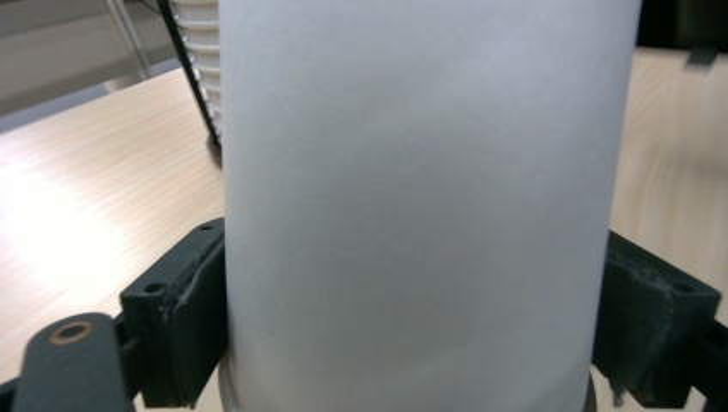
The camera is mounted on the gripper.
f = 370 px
Estimate the distance from the camera to the white cup seen at (421, 198).
A. 50 mm
B. 32 mm
C. 79 mm
A

how far the spot at (691, 330) from the white cup seen at (421, 198)
A. 29 mm
B. 98 mm
C. 53 mm
D. 182 mm
C

Camera-to-spot at (43, 28) range?
A. 134 mm
B. 278 mm
C. 579 mm
D. 1203 mm
D

Say the depth of the spot at (72, 112).
A. 95 mm
B. 245 mm
C. 153 mm
D. 395 mm
D

how much further back is the spot at (648, 76) compared to the spot at (691, 330)
A. 552 mm
B. 286 mm
B

How far away does the spot at (636, 321) sit from the point where this was shot?
A. 658 mm
B. 67 mm
C. 143 mm
D. 307 mm
B

If I'm looking through this camera, how far away is the spot at (169, 175)?
A. 283 mm
B. 131 mm
C. 61 mm
A

Now find how far the spot at (636, 321) is from the spot at (364, 361).
A. 26 mm
B. 50 mm
C. 13 mm
B

